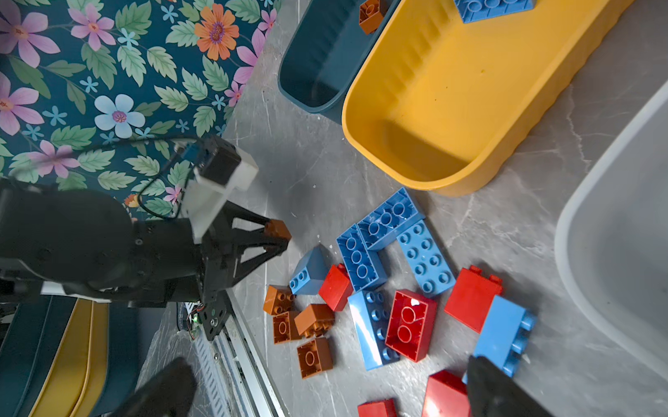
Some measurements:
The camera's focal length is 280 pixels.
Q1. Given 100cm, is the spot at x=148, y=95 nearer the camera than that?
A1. Yes

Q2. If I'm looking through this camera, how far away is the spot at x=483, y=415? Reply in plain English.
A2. Approximately 8.5cm.

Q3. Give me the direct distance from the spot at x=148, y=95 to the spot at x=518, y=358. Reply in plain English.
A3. Best guess: 78.3cm.

